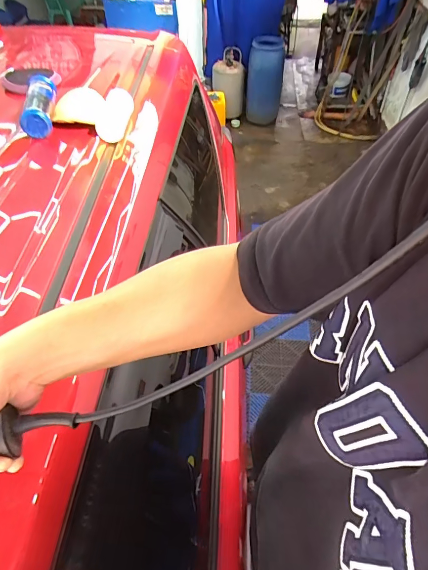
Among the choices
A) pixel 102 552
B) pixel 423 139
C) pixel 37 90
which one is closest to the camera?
pixel 423 139

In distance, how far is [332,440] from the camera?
0.884ft

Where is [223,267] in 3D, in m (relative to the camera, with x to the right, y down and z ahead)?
(0.009, -0.016, 0.339)

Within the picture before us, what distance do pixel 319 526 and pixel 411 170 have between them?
0.29m

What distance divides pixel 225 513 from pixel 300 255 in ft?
3.12

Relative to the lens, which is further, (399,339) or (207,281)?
(207,281)

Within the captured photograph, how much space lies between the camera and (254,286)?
0.33 metres

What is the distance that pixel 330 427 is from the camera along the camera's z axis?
0.27 metres

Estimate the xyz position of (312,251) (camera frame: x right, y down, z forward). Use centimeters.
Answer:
(7.4, -2.5, 27.2)

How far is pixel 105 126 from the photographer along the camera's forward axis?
1.01 meters

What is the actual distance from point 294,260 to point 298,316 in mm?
56

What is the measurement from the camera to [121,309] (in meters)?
0.32

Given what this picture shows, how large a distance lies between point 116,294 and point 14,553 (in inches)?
28.27

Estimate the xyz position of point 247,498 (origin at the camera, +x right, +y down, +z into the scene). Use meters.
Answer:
(0.120, 0.761, 1.285)

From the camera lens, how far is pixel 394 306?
21.9 cm

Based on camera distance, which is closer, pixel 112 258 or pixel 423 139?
pixel 423 139

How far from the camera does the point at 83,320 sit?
0.31m

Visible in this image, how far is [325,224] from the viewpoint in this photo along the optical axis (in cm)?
26.1

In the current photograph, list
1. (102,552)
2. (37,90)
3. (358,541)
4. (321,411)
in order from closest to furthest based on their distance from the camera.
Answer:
(358,541) → (321,411) → (102,552) → (37,90)

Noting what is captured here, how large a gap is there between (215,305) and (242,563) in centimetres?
126.0

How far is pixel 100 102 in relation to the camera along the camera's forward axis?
931 mm

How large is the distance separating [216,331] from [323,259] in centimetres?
13.2

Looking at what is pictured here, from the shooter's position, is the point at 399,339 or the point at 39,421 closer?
the point at 399,339
